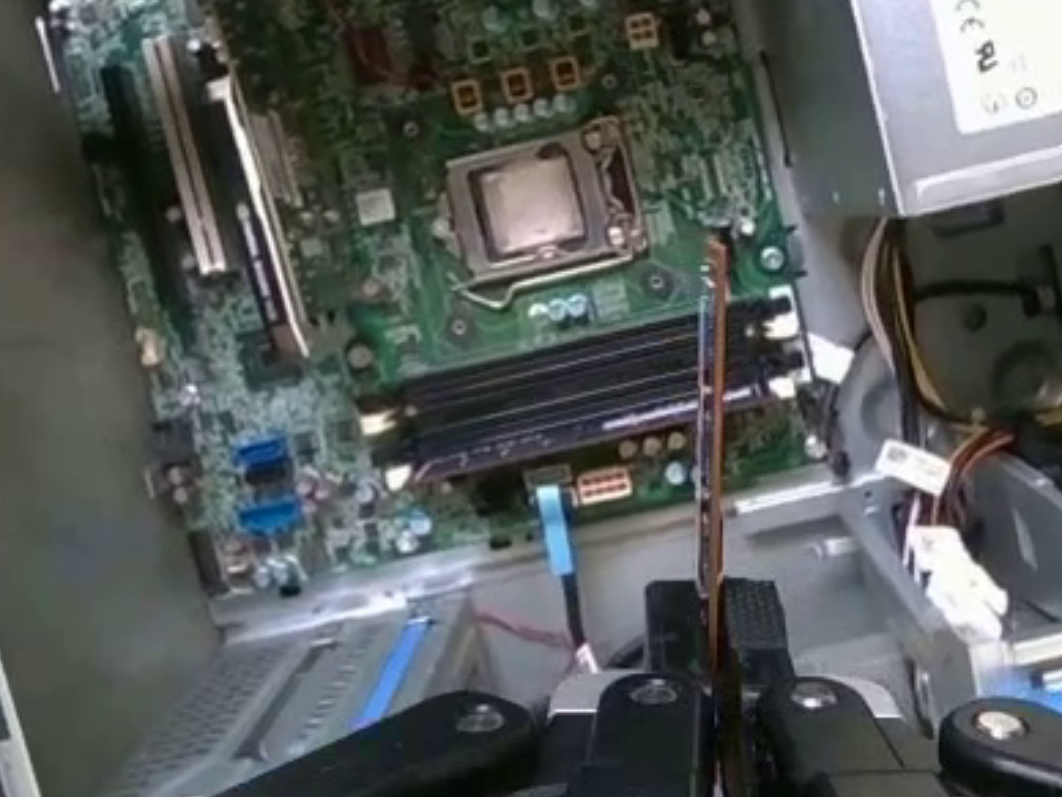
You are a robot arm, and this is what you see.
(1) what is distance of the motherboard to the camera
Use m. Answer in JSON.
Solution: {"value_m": 0.398}
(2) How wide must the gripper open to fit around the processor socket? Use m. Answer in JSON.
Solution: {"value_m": 0.046}
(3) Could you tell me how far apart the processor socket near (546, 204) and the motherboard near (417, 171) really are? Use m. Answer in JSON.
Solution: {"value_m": 0.049}
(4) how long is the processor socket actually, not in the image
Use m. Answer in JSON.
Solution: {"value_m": 0.068}
